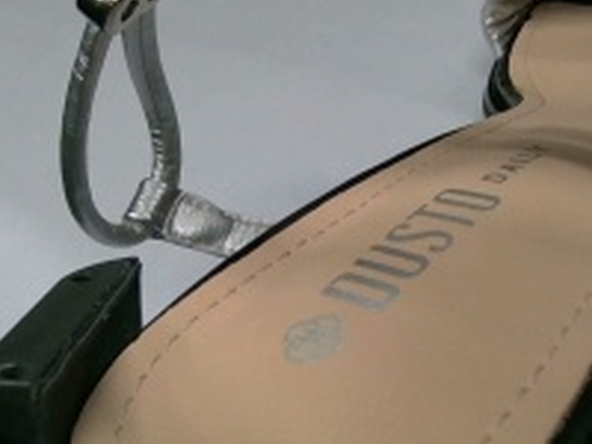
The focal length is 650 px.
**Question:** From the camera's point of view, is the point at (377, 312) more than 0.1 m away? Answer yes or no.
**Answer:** no

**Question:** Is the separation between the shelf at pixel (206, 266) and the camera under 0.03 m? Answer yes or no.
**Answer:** shelf not found

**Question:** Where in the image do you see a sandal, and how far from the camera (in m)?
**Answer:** (436, 341), 0.071 m

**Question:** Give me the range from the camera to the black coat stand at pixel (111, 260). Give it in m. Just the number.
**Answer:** no black coat stand in view

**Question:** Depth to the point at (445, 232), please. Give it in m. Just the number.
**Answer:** 0.087

